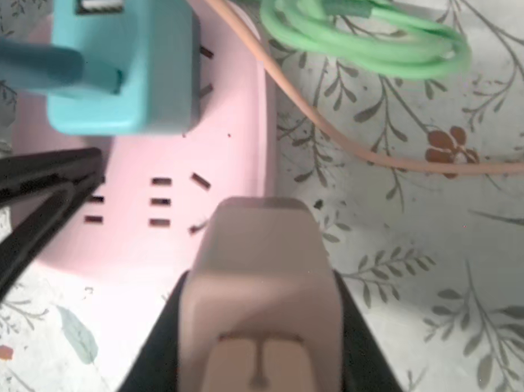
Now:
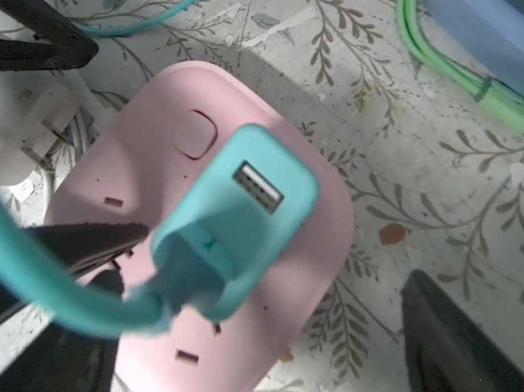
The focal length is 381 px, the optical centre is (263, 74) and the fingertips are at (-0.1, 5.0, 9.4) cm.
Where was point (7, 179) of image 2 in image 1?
out of view
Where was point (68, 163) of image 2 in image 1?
out of view
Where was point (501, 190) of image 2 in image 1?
[323, 76]
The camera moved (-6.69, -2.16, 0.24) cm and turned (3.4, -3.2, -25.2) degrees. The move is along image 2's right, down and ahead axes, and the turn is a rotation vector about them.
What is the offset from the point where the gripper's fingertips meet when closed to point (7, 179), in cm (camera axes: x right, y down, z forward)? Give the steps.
In image 1: out of view, so can't triangulate
Depth by eye ≈ 16.4 cm
Right of the camera ≈ -11.0 cm
Down from the camera ≈ 4.3 cm
From the fingertips = (right, down, depth) − fingertips = (-11.0, 4.3, 16.4) − (-0.1, 5.0, 9.4) = (-10.9, -0.7, 7.0) cm
Between the fingers? no
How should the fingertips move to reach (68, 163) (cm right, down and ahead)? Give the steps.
In image 1: out of view, so can't triangulate
Depth by eye ≈ 17.8 cm
Right of the camera ≈ -9.1 cm
Down from the camera ≈ 3.9 cm
From the fingertips = (right, down, depth) − fingertips = (-9.1, 3.9, 17.8) − (-0.1, 5.0, 9.4) = (-9.0, -1.1, 8.4) cm
Between the fingers? no
